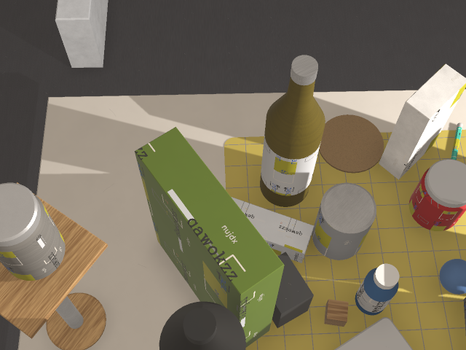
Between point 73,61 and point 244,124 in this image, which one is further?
point 73,61

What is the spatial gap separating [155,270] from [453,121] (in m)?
0.533

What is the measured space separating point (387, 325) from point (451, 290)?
0.101m

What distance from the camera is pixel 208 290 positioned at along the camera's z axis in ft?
2.640

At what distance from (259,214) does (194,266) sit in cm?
17.3

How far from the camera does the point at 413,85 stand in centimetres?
221.0

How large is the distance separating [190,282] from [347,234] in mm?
225

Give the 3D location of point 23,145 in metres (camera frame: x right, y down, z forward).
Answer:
(-0.668, -0.094, 2.095)

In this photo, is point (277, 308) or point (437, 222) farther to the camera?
point (437, 222)

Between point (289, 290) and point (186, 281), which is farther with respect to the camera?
point (186, 281)

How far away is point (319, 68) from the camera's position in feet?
7.351

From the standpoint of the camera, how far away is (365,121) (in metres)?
1.054

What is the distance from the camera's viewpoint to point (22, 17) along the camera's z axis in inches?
91.86

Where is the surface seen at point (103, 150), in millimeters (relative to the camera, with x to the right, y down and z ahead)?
(-203, -38, 1032)

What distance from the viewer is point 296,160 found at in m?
0.857

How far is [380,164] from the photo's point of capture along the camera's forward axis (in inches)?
40.17

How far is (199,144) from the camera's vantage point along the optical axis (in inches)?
40.88

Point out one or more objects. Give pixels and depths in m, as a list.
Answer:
- block (336, 313): 0.888 m
- ball (453, 276): 0.894 m
